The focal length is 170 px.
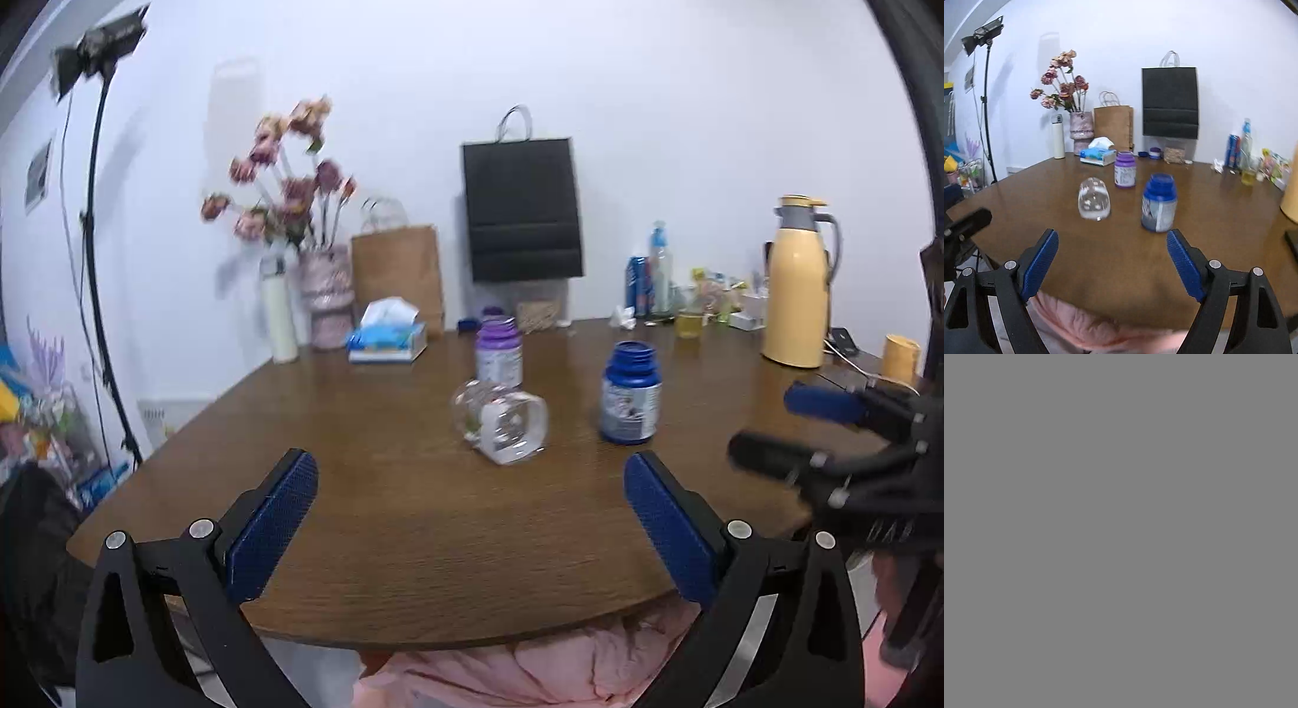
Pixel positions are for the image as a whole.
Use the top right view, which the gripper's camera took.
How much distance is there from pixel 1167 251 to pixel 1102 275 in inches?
4.32

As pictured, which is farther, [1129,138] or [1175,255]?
[1129,138]

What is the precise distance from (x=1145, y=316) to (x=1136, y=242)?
0.136 meters

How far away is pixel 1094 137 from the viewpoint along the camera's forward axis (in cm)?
88.8

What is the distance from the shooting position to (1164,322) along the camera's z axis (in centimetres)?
12.9

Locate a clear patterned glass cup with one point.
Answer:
[1094,201]

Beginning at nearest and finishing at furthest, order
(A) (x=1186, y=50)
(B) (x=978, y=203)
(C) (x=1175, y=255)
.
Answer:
(C) (x=1175, y=255) → (B) (x=978, y=203) → (A) (x=1186, y=50)

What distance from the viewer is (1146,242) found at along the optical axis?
26.9cm

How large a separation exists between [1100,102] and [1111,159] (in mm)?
368

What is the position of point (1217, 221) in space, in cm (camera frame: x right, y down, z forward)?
(21.1, 9.5, 31.3)

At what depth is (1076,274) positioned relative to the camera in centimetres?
20.0

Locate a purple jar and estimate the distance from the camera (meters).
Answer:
[1125,169], 0.456 meters

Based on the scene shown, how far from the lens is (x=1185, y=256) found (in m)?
0.082

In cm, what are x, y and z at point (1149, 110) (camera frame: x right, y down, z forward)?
(12.7, -29.3, 68.8)

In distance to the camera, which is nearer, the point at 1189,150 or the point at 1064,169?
the point at 1064,169

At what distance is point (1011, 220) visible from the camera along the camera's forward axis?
307mm

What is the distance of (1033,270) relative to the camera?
0.215 ft

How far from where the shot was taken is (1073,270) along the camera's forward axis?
0.205 metres

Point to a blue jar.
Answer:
(1158,203)

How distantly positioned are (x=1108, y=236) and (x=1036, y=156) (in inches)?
41.65
